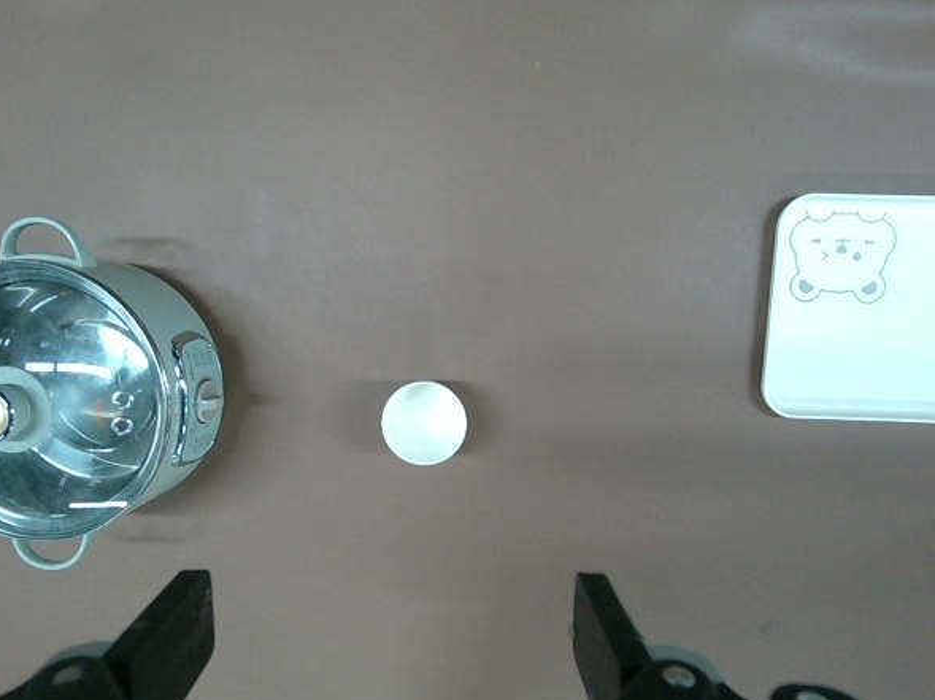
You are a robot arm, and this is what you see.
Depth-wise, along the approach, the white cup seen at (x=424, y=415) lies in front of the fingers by 15.7 inches.
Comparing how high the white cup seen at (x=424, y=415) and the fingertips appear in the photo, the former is higher.
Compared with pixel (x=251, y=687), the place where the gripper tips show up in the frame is higher.
